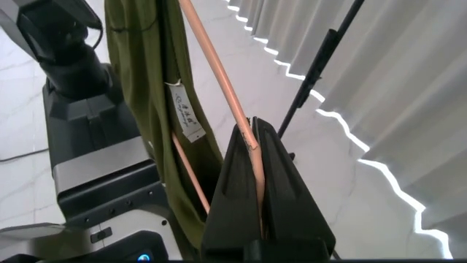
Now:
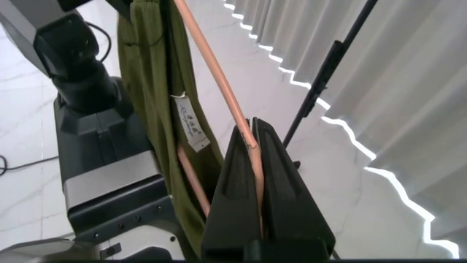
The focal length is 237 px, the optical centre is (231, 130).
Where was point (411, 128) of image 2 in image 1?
[404, 120]
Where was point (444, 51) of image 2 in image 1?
[438, 43]
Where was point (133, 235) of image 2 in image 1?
[124, 219]
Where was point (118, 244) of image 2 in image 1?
[109, 228]
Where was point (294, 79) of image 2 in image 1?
[290, 72]
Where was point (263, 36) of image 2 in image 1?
[258, 28]
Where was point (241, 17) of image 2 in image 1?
[237, 9]
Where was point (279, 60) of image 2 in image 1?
[274, 52]
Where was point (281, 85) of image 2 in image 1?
[276, 77]
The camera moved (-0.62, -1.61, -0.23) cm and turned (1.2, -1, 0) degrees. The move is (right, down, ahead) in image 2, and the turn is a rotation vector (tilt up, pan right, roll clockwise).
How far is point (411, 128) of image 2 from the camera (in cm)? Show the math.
Same point in image 1: (404, 120)
Lens distortion: small
Corrected for the turn = (404, 120) rotated by (-1.2, 1, 0) degrees = (410, 125)
Parallax in y = 125 - 128 = -3 px, too small to triangulate
Depth by eye ≈ 112.7 cm
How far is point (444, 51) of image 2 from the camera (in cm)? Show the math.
Same point in image 1: (438, 43)
Lens distortion: small
Corrected for the turn = (438, 43) rotated by (-1.2, 1, 0) degrees = (444, 47)
Parallax in y = 47 - 51 = -4 px, too small to triangulate
Depth by eye ≈ 94.7 cm
